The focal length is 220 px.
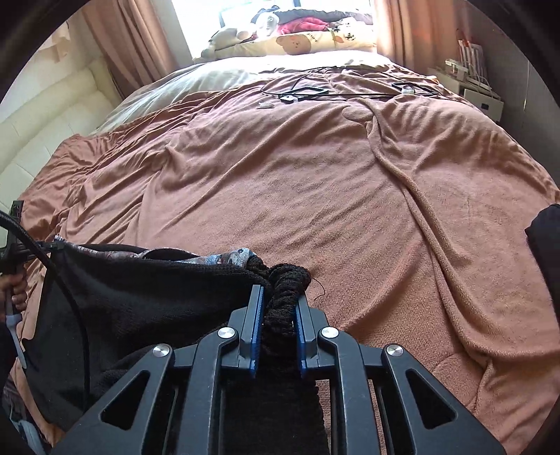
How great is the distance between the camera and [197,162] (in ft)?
1.125

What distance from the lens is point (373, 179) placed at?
0.227 m

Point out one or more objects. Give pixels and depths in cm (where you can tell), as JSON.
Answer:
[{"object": "cream duvet", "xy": [196, 84], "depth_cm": 62.3}, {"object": "black cable", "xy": [53, 266]}, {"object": "bear-print pillow", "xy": [308, 42]}, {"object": "white bedside shelf", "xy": [480, 95]}]

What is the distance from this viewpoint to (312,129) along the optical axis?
0.984 ft

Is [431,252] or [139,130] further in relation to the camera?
[139,130]

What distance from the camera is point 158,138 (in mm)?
459

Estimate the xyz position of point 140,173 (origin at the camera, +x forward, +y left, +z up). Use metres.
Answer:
(0.393, 0.288, 0.137)

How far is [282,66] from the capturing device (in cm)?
68.5

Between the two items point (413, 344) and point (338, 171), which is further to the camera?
point (338, 171)

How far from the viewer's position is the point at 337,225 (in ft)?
0.674

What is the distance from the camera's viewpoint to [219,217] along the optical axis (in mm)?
262

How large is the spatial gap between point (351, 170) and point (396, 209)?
75 millimetres

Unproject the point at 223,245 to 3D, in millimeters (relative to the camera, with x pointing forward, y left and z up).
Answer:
(238, 59, -7)

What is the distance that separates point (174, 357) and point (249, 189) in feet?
0.778

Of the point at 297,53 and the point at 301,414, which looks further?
the point at 297,53

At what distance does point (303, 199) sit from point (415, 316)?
0.162 meters

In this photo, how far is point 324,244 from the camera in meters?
0.200

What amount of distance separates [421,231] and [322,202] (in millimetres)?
103
